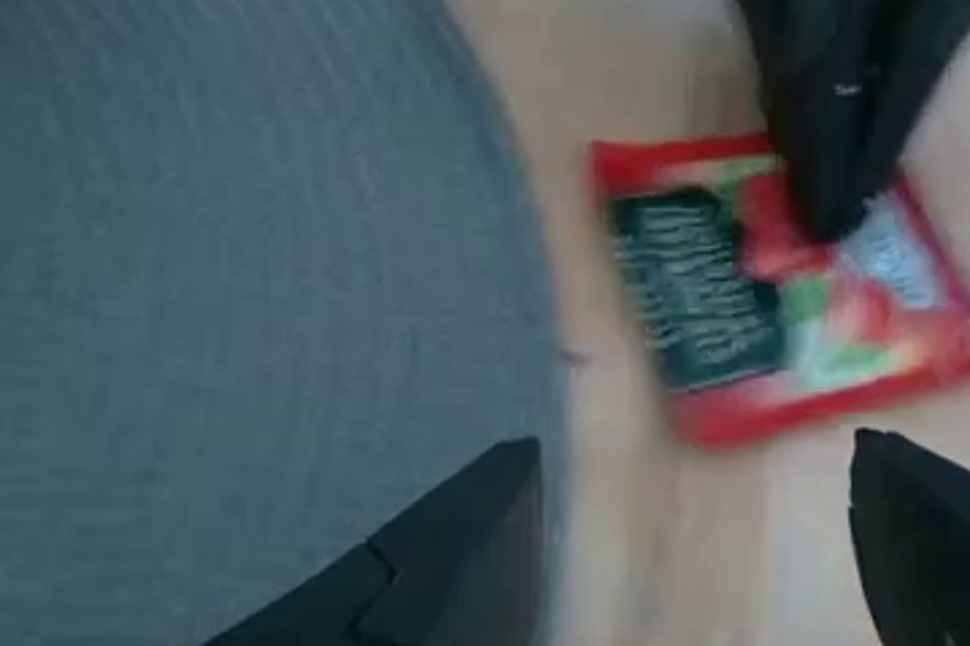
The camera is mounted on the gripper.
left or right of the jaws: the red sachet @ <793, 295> right
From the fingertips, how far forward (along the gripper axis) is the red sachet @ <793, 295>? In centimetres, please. 7.3
